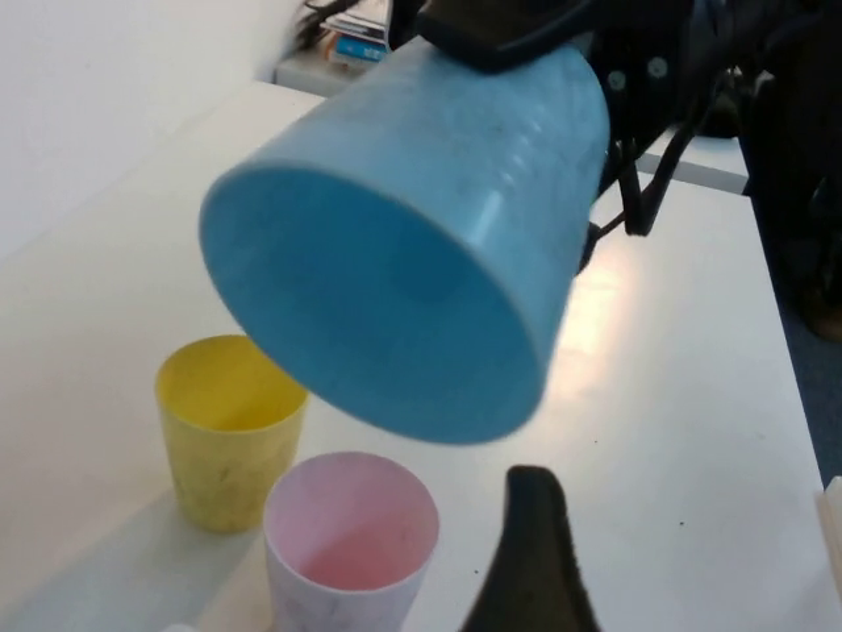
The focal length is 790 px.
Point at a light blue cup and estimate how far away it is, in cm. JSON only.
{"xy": [392, 249], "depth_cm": 24.4}
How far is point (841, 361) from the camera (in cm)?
208.7
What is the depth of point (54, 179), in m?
0.716
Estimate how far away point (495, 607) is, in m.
0.077
